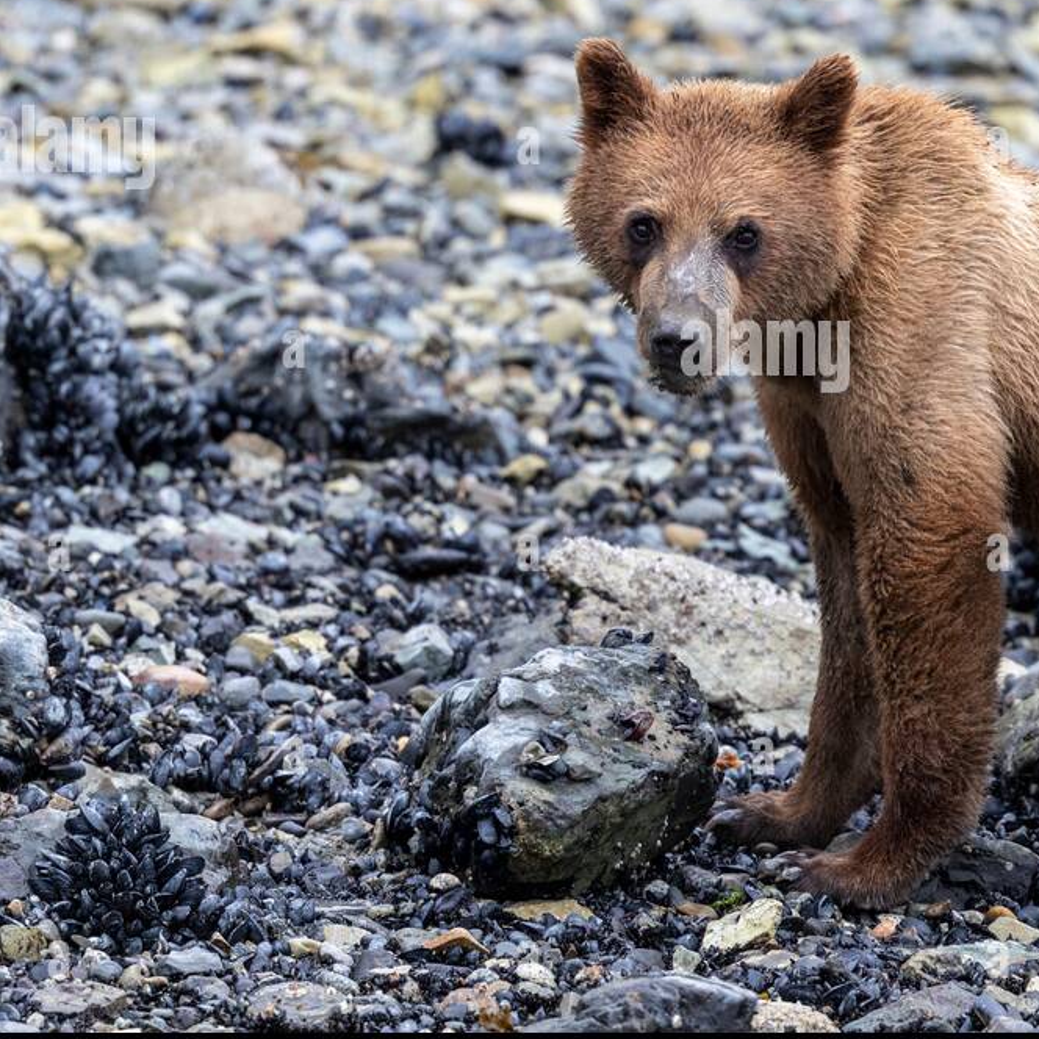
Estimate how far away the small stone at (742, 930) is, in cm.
682.4
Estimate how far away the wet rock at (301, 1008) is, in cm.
603.9
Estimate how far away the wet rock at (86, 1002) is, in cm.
599.2
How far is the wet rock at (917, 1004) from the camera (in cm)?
620.3
